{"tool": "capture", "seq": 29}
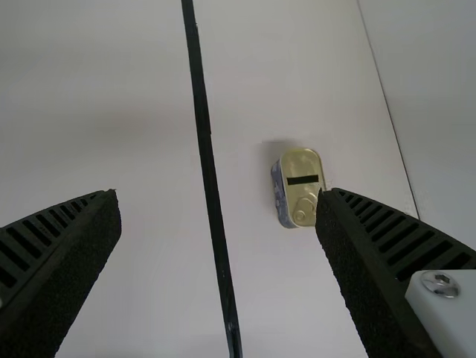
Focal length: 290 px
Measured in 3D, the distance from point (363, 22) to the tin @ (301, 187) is 36.1 centimeters.
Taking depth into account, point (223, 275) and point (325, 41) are 41.0 centimeters apart.
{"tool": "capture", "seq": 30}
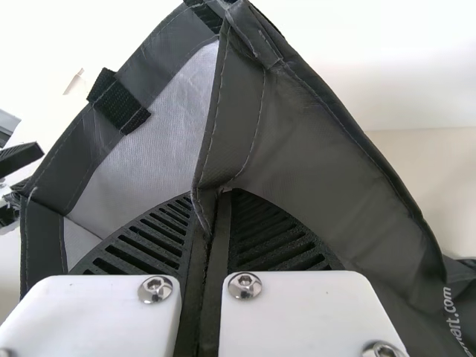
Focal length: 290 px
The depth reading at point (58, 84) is 71.9 centimeters.
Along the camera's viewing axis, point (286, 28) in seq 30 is 36.8 centimeters out.
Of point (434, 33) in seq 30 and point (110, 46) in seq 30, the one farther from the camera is point (110, 46) in seq 30.
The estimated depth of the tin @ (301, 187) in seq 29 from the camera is 36.8 centimeters.
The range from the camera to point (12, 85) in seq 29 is 37.2 centimeters.
